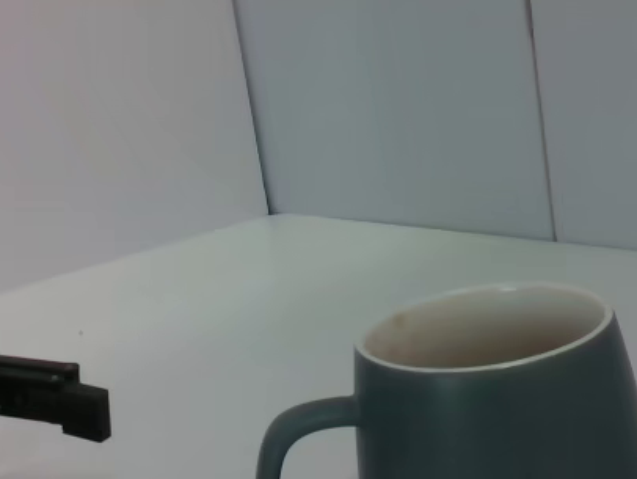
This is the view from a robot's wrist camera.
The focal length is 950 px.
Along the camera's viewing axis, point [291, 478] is sixteen inches out.
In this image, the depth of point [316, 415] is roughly eleven inches.
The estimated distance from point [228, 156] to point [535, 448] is twenty-nine inches.
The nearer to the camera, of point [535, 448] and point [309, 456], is point [535, 448].
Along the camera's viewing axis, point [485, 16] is twenty-seven inches out.
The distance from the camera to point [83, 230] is thirty-five inches.
